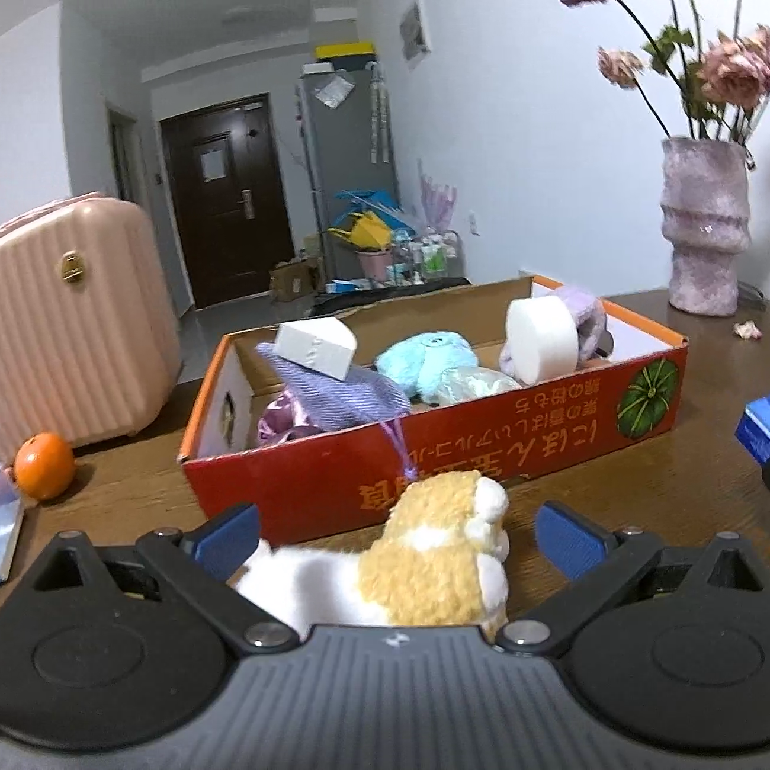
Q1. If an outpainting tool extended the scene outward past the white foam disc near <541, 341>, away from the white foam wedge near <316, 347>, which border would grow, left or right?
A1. Right.

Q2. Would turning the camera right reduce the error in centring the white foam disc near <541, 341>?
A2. Yes.

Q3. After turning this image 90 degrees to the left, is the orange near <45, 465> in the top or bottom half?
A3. Bottom.

